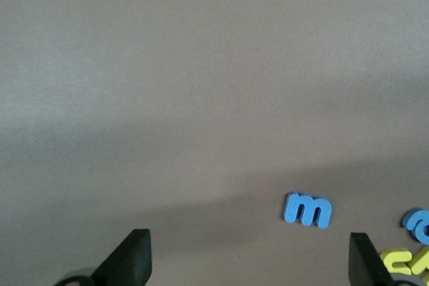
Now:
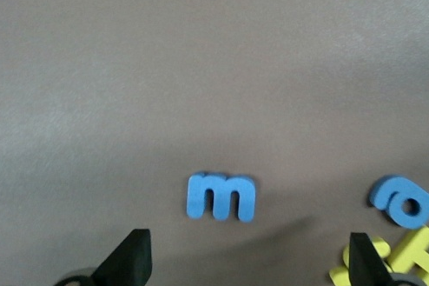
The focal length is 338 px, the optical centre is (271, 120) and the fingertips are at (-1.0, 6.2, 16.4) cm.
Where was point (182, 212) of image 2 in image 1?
[281, 217]
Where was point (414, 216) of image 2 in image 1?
out of view
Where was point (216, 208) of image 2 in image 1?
[304, 218]
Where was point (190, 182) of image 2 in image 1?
[290, 198]
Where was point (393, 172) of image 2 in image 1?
[420, 206]
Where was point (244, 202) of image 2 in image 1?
[323, 215]
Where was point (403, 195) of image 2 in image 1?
[425, 222]
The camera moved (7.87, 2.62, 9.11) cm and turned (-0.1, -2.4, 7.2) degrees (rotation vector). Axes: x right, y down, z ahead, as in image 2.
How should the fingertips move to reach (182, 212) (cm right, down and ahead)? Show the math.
Match in image 1: (281, 217)
Lens distortion: small
Corrected for the turn = (281, 217) rotated by (0.1, 2.4, -7.2) degrees = (307, 214)
Disparity in x = 307 - 182 = 125 px
Pixels from centre = 307 - 271 = 36 px
Depth = (focal length * move right - pixels from centre * move ahead) / disparity = (338 * 7.87 - 36 * 9.11) / 125 = (2660.06 - 327.96) / 125 = 2332.1 / 125 = 18.7 cm
Right of the camera = (x - centre x) * depth / focal length = (182 - 271) * 18.7 / 338 = -4.9 cm
Down from the camera = (y - centre y) * depth / focal length = (212 - 120) * 18.7 / 338 = 5.1 cm
From the fingertips = (right, down, depth) - fingertips = (-4.9, 5.1, 18.7) - (-1.0, 6.2, 16.4) = (-3.9, -1.1, 2.3) cm
Between the fingers? no
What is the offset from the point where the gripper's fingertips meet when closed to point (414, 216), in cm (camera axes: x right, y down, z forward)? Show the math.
Match in image 1: out of view, so can't triangulate
Depth by eye ~ 18.7 cm
Right of the camera = (x - centre x) * depth / focal length = (414 - 271) * 18.7 / 338 = 7.9 cm
Down from the camera = (y - centre y) * depth / focal length = (216 - 120) * 18.7 / 338 = 5.3 cm
From the fingertips = (right, down, depth) - fingertips = (7.9, 5.3, 18.7) - (-1.0, 6.2, 16.4) = (8.9, -0.9, 2.3) cm
Between the fingers? no
